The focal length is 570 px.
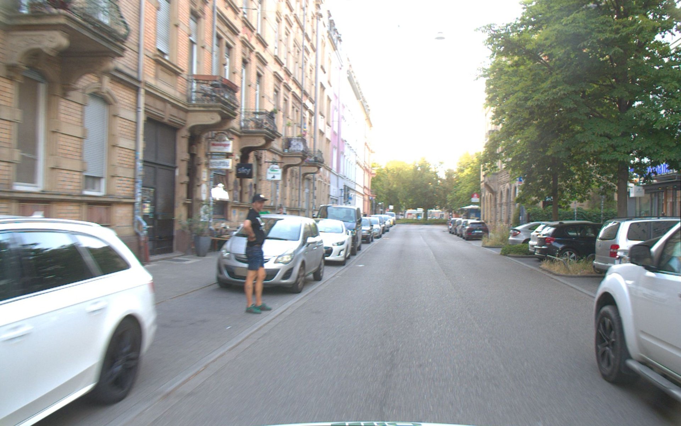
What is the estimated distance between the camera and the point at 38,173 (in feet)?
36.2

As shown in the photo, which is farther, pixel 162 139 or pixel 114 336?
pixel 162 139

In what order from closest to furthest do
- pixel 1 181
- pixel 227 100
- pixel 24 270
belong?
pixel 24 270, pixel 1 181, pixel 227 100

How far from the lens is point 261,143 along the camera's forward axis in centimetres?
2325

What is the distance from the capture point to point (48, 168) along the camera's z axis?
11.1m

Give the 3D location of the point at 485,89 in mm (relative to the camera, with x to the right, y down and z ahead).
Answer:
(6509, -5325, 26825)

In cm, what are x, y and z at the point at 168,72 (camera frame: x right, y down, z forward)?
(-503, -369, 1621)

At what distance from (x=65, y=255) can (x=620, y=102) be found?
17352 millimetres

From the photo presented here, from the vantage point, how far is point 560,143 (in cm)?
1982

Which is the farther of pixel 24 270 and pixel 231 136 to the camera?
pixel 231 136

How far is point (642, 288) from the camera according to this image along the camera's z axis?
5.20 meters

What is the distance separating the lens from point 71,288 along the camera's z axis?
391 centimetres

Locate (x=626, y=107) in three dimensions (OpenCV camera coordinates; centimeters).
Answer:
(830, -287, 1697)

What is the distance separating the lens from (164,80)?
52.6 ft

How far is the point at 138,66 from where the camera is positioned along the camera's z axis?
14417mm

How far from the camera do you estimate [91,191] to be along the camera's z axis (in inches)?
505

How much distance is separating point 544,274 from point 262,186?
14195 millimetres

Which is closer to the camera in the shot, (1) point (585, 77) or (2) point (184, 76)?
(1) point (585, 77)

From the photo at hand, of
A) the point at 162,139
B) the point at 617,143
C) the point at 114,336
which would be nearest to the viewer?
the point at 114,336

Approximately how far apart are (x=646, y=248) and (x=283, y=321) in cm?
511

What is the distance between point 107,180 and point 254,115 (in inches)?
417

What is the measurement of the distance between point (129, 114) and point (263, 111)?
1314 cm

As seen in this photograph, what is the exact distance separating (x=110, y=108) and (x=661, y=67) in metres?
14.5
